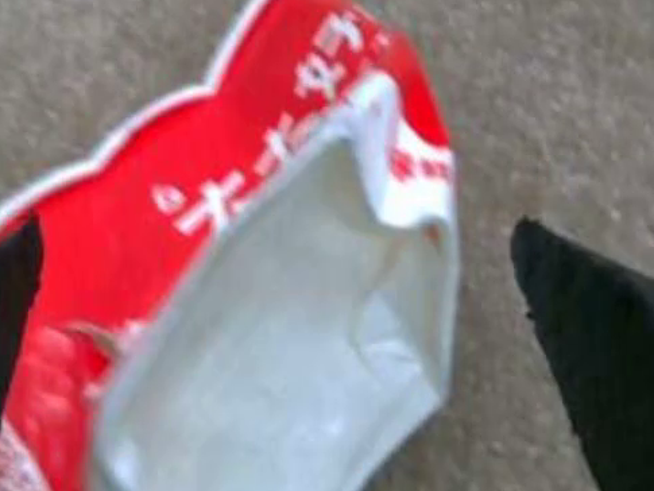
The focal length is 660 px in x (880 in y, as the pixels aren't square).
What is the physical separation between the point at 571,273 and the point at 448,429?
76 mm

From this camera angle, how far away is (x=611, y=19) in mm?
247

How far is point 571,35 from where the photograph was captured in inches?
9.61

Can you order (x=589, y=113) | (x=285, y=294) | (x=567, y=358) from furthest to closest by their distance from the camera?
(x=589, y=113)
(x=285, y=294)
(x=567, y=358)

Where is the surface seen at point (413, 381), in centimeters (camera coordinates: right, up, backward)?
(2.1, -2.6, -17.4)

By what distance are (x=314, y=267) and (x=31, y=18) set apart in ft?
0.560

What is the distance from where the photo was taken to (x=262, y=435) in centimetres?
15.7

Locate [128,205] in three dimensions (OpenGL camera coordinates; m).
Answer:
(-0.054, 0.008, -0.172)

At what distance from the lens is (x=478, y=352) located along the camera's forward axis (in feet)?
0.648

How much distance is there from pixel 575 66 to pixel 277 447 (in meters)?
0.149

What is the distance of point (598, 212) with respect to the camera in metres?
0.216

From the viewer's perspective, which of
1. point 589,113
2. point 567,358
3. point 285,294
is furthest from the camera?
point 589,113

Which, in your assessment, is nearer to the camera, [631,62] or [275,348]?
[275,348]

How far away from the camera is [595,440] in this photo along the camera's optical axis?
0.115 m

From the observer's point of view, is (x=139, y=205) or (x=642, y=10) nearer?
(x=139, y=205)

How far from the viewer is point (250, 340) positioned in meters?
0.153

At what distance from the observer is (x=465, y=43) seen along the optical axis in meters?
0.243

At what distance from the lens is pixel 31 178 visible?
22.2 centimetres

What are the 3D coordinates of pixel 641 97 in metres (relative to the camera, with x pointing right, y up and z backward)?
(0.102, 0.036, -0.233)

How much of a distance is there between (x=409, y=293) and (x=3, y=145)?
0.516 feet
